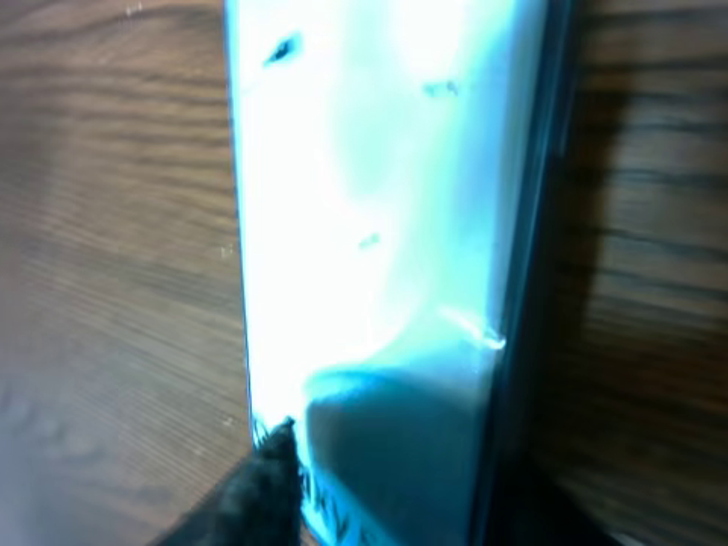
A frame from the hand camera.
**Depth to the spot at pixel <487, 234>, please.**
2.9 inches

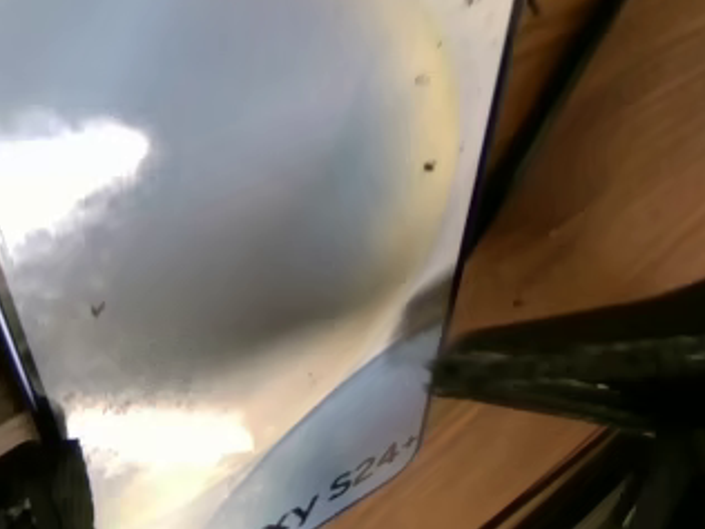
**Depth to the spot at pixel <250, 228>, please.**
3.9 inches

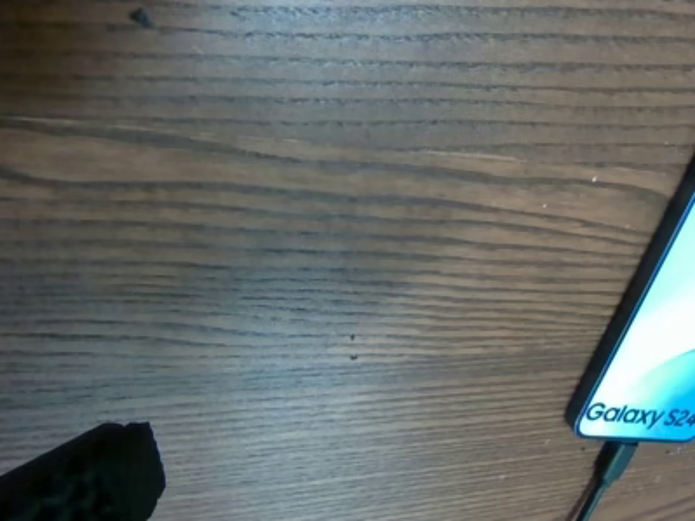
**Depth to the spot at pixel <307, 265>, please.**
6.7 inches

